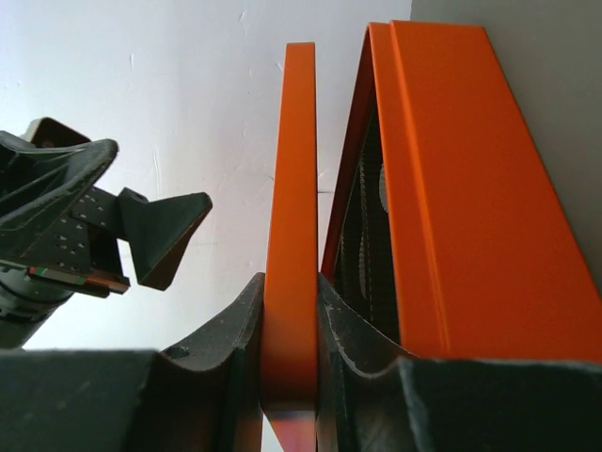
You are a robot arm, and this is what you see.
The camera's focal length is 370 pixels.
**Question:** Could you tell me how far apart point 578,24 and point 88,375 really are (mm)?
**Answer:** 167

**Question:** At what distance from the camera does point 357,104 appear (mm)?
**Answer:** 252

**Question:** What's the 3D distance point 126,24 to point 347,213 (mm)?
**Answer:** 339

**Question:** How far is point 371,96 away from point 357,104 (mm)?
**Answer:** 11

**Question:** From the viewpoint of this shot, is point 389,314 under 140 millimeters away?
**Answer:** no

**Question:** Compared to point 88,375, how much farther from the lens is point 347,213 (mm)?
**Answer:** 311

**Question:** does point 126,24 exceed 200 millimeters in distance from the camera
**Answer:** yes

